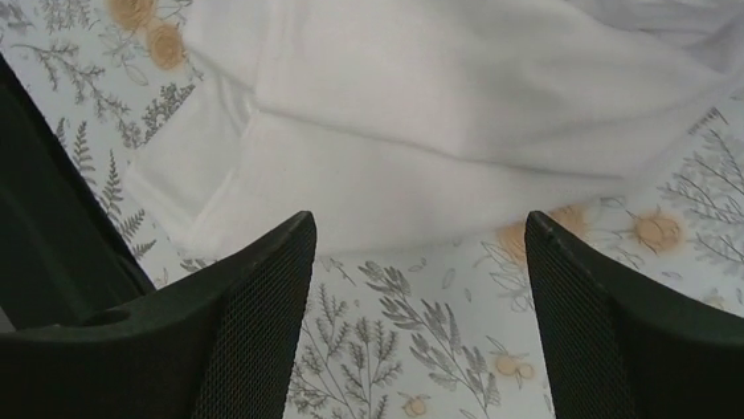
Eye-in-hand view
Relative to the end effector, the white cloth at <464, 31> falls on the right.
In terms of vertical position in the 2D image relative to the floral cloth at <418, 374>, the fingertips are further up.
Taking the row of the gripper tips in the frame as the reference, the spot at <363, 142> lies above it.
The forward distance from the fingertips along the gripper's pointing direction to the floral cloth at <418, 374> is 0.5 in.
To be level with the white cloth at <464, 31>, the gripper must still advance 5.5 in.
